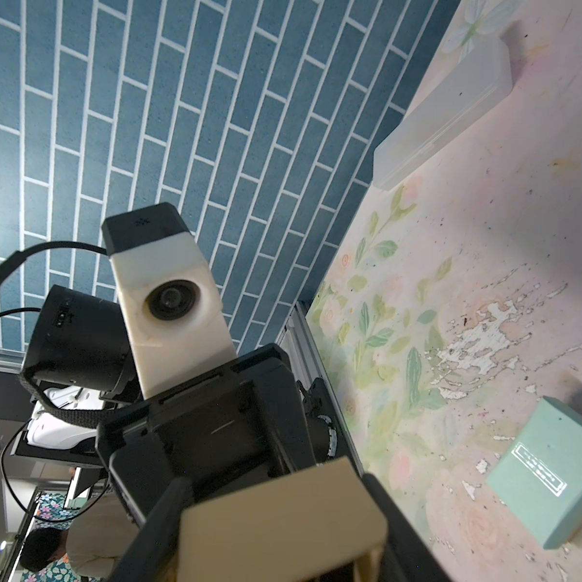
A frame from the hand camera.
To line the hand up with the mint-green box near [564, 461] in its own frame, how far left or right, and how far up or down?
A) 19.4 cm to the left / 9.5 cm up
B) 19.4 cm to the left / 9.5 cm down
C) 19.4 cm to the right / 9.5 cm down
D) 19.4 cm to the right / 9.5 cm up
C
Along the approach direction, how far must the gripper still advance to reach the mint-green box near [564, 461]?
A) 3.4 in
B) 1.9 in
A
